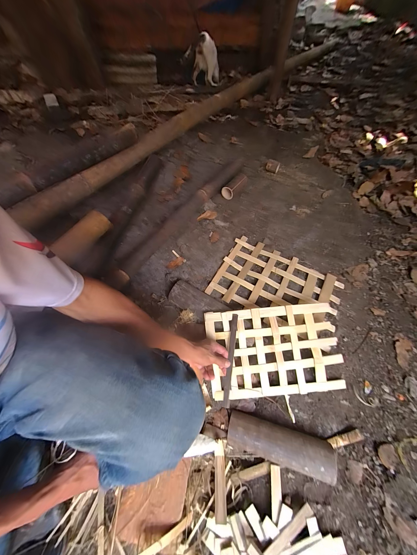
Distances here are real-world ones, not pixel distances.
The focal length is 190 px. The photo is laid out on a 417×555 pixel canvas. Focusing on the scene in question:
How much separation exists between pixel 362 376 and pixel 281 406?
9.09 inches

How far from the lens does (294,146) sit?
0.976 metres

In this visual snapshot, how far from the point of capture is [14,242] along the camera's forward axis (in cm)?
20.2

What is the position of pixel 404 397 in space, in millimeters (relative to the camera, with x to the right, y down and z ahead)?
(490, 302, 477)

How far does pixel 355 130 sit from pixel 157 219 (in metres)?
1.392

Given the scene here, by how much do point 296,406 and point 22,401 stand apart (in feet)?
1.820

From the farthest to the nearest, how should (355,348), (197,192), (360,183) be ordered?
(360,183)
(197,192)
(355,348)

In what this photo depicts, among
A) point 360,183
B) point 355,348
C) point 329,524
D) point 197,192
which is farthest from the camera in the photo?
point 360,183

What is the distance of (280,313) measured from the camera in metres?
0.535

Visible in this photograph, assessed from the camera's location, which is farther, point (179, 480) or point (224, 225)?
point (224, 225)

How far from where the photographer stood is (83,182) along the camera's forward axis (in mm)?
722

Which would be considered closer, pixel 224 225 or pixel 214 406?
pixel 214 406

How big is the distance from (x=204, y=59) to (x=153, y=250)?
150.4cm

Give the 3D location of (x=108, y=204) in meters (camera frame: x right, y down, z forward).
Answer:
(-0.440, -0.322, 0.840)

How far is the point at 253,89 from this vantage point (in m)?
1.317

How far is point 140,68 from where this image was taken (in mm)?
1468

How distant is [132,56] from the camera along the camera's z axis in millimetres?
1356

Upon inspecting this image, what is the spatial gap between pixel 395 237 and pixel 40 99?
6.581 feet

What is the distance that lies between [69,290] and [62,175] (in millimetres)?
625

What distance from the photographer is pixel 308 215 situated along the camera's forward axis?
785 mm

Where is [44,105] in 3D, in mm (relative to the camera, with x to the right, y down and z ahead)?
(-966, -1013, 1123)

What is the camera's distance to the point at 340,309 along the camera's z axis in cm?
59.6
